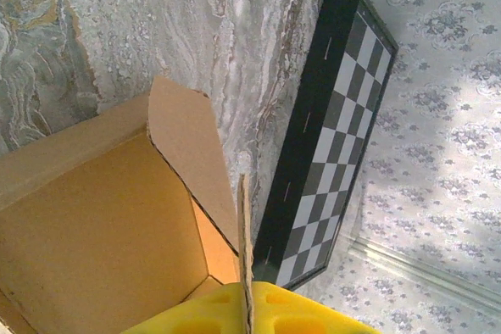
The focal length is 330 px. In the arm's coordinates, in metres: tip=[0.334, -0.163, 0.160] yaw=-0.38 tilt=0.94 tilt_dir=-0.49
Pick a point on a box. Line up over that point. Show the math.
Box: at (99, 225)
Spot straight below the gripper: (19, 161)
Offset right in the image ≈ 0.029 m
Offset up in the image ≈ -0.060 m
Image right, in the arm's axes = (cos(yaw), sin(yaw)) = (cos(-0.38), sin(-0.38)) = (0.929, -0.371)
Image up, in the arm's axes = (-sin(yaw), cos(yaw)) = (0.371, 0.929)
Move = offset right × image right + offset up × image up = 0.029 × (0.929, -0.371) + (-0.060) × (0.371, 0.929) = (0.005, -0.066) m
Target = tip + move = (0.334, -0.163) + (0.005, -0.066) = (0.339, -0.229) m
Distance to move = √(0.005² + (-0.066)²) = 0.066 m
Lined up before moving (within 0.02 m)? 0.066 ≥ 0.02, so no
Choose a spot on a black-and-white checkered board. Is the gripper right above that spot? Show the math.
Black-and-white checkered board: at (365, 61)
Spot straight below the gripper: (19, 161)
Offset right in the image ≈ 0.367 m
Offset up in the image ≈ -0.006 m, ignoring height (the point only appears above the landing spot because of the viewpoint)
Image right, in the arm's axes = (cos(yaw), sin(yaw)) = (cos(-0.38), sin(-0.38)) = (0.929, -0.371)
Image up, in the arm's axes = (-sin(yaw), cos(yaw)) = (0.371, 0.929)
Move = offset right × image right + offset up × image up = 0.367 × (0.929, -0.371) + (-0.006) × (0.371, 0.929) = (0.339, -0.142) m
Target = tip + move = (0.334, -0.163) + (0.339, -0.142) = (0.673, -0.305) m
Distance to move = √(0.339² + (-0.142)²) = 0.368 m
Lined up (within 0.02 m)? 0.368 ≥ 0.02, so no
